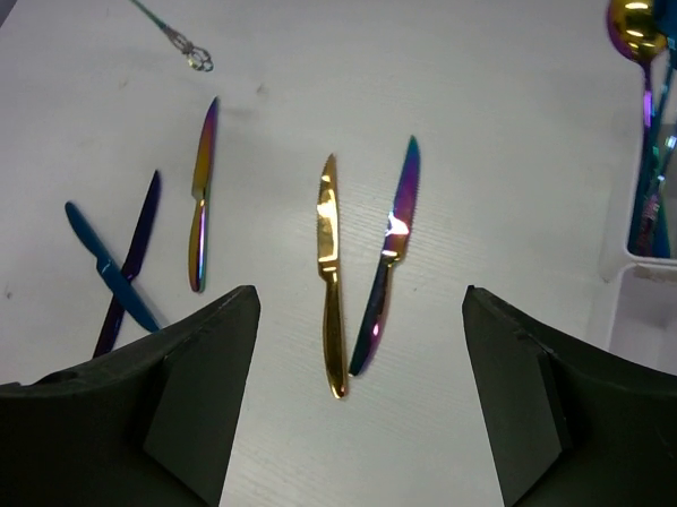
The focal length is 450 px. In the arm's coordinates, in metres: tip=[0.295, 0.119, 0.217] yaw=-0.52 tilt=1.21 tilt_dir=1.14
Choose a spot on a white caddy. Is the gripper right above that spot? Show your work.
White caddy: at (668, 268)
Going straight down, the gripper lands at: (432, 350)
Gap right in the picture ~ 0.144 m
Gap up in the picture ~ 0.034 m
Picture right, in the arm's axes = (cos(yaw), sin(yaw)) = (cos(-0.52), sin(-0.52)) = (0.868, -0.497)
Picture up, in the arm's axes = (-sin(yaw), cos(yaw)) = (0.497, 0.868)
Move = gap right * picture right + gap up * picture up = 0.144 * (0.868, -0.497) + 0.034 * (0.497, 0.868) = (0.142, -0.042) m
Target = tip + move = (0.295, 0.119) + (0.142, -0.042) = (0.437, 0.077) m
Distance to move = sqrt(0.142**2 + (-0.042)**2) = 0.148 m
Lined up (within 0.02 m)? 0.148 >= 0.02, so no
